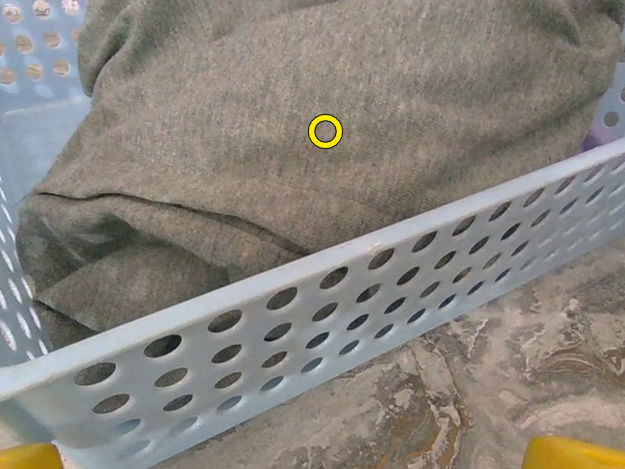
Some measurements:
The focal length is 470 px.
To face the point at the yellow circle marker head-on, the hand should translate 0.9 centimetres right and 5.6 centimetres up.
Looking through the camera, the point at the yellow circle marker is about 12.6 centimetres away.
